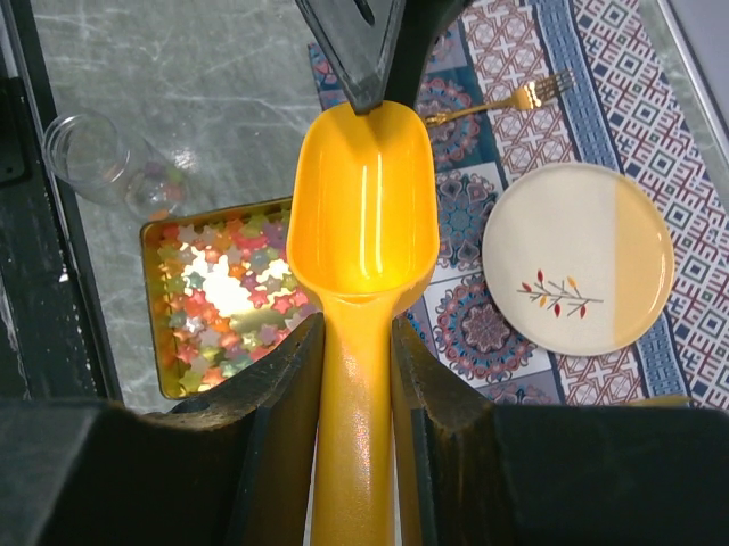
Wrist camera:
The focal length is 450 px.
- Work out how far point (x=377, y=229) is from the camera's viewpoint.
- 199 mm
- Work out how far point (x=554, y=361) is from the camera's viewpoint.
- 469 mm
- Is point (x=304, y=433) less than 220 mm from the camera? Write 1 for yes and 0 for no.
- 1
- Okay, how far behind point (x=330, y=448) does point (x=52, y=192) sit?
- 354 mm
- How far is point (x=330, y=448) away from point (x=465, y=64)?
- 493 mm
